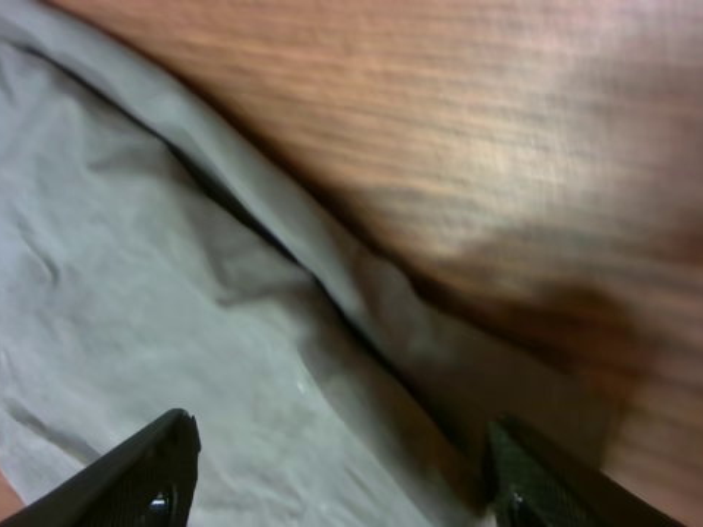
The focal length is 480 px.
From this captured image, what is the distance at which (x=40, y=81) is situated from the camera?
204 mm

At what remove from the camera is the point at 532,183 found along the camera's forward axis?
12.9 centimetres

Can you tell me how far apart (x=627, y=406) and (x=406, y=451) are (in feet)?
0.21

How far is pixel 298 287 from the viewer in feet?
0.54

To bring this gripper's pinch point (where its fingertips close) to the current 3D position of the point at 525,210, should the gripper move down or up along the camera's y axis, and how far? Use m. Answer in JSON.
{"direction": "up", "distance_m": 0.049}

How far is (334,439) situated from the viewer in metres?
0.17

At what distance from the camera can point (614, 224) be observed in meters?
0.12

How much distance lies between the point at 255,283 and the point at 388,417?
0.07 meters

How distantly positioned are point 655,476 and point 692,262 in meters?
0.06

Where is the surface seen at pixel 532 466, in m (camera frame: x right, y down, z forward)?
(0.028, 0.032, 0.075)

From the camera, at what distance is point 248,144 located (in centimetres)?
16.8

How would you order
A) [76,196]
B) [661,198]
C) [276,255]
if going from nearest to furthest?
[661,198] → [276,255] → [76,196]

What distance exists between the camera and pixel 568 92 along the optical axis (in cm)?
11.9

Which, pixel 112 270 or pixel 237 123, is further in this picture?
pixel 112 270

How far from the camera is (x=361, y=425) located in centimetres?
15.3

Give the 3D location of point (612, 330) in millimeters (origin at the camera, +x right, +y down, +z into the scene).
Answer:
(70, 18, 128)

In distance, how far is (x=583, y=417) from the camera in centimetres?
13.4

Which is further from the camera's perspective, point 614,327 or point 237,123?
point 237,123

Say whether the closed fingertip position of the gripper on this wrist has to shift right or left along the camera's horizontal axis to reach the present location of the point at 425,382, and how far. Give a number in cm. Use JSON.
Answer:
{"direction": "right", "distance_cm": 2.5}

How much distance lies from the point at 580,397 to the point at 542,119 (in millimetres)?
77

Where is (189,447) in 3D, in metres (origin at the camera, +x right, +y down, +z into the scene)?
(-0.033, 0.037, 0.095)

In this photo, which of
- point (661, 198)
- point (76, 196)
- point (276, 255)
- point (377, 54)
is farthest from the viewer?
point (76, 196)

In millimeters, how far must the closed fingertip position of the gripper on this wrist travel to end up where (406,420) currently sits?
58

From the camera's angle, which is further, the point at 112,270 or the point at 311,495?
the point at 112,270

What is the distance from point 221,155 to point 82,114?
0.08 m

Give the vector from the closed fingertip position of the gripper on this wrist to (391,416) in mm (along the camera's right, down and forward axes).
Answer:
(15, 13, 53)

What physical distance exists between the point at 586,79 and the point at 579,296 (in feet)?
0.18
